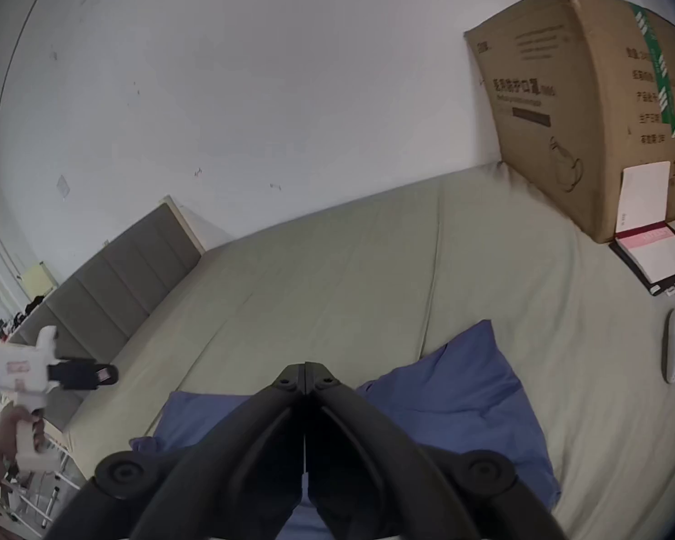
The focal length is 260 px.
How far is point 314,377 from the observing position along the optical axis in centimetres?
9.6

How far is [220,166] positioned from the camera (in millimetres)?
1014

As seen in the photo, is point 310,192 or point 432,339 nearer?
point 432,339

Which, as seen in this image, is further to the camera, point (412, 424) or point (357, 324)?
point (357, 324)

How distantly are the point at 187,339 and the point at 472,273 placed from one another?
2.380 feet

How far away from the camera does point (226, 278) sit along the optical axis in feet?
2.89

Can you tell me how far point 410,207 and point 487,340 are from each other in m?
0.53

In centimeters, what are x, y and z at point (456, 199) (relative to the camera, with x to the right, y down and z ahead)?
(35.9, -20.4, 70.9)

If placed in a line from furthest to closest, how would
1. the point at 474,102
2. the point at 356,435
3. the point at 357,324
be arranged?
the point at 474,102, the point at 357,324, the point at 356,435

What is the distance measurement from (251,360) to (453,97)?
1.03m

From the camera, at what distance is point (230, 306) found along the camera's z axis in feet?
2.29

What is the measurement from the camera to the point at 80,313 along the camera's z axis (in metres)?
0.61

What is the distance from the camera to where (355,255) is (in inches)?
26.43

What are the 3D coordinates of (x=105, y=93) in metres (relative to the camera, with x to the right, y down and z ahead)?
(-1.210, -0.960, 0.760)

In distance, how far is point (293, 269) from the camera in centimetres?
73.4

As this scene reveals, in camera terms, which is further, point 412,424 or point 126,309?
point 126,309

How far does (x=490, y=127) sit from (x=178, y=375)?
1274 mm

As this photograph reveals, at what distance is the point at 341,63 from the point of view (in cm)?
71.9

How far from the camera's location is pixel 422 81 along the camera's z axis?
0.72 meters

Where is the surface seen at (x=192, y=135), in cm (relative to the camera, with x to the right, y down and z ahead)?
(-63.7, -61.0, 92.5)

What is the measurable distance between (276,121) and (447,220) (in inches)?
28.61

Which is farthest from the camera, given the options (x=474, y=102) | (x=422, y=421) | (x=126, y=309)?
(x=126, y=309)

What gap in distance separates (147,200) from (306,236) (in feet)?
3.40
